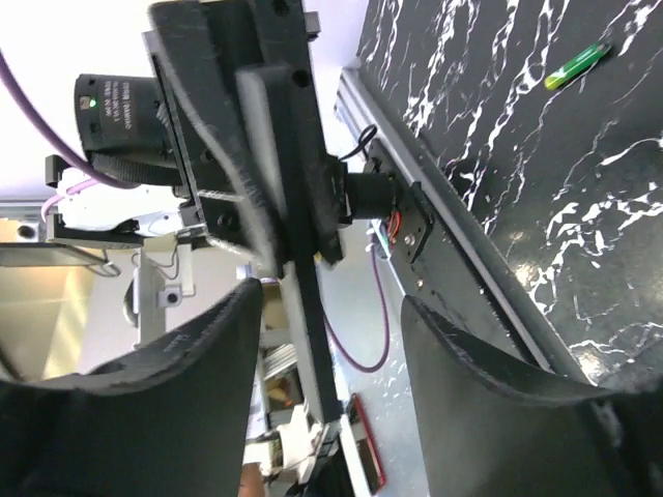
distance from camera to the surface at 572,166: 29.2 centimetres
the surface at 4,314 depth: 302.8 centimetres
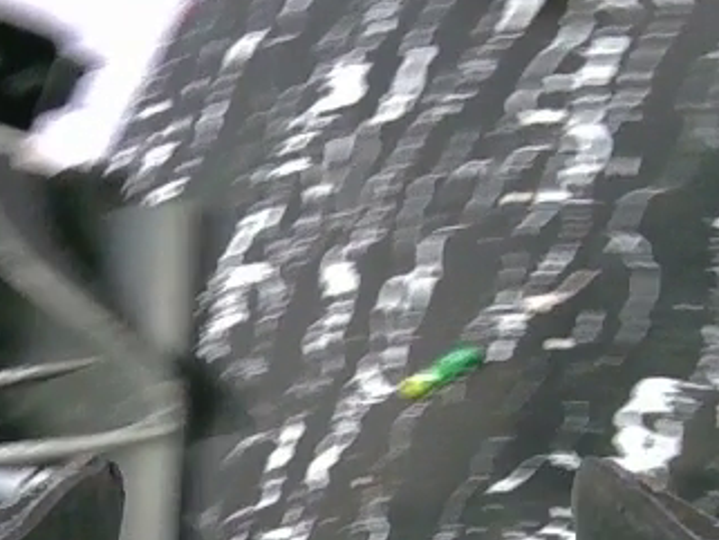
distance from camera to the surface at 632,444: 39.0 centimetres
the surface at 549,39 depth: 50.5 centimetres
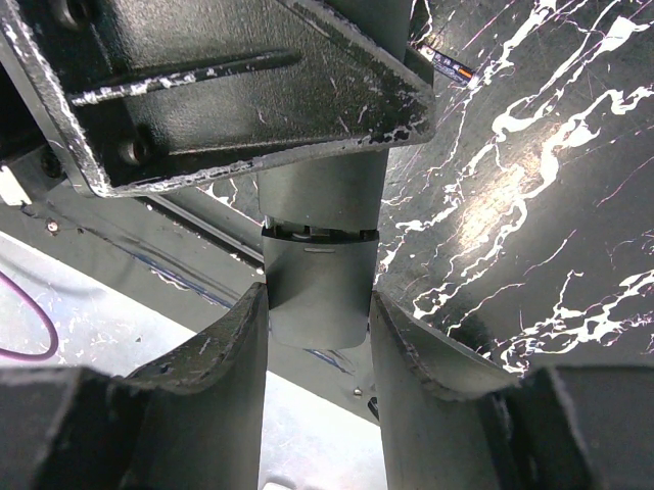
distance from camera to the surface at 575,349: 37.3 centimetres
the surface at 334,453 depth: 52.6 centimetres
